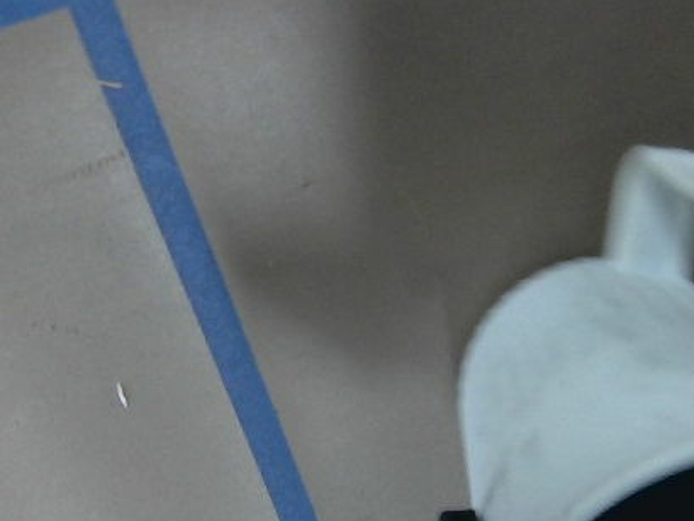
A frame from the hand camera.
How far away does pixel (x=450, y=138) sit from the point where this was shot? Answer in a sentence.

The camera is 7.7 inches from pixel (x=450, y=138).

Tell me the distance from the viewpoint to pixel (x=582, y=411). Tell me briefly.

Around 5.8 inches.

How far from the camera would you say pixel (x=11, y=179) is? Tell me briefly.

Around 7.9 inches.

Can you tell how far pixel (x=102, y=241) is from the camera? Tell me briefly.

Close to 8.1 inches.

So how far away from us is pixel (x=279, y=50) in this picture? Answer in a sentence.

That's 7.5 inches.

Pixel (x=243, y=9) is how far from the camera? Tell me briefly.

Somewhere near 7.4 inches.

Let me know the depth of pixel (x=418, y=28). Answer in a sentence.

It's roughly 7.4 inches from the lens.

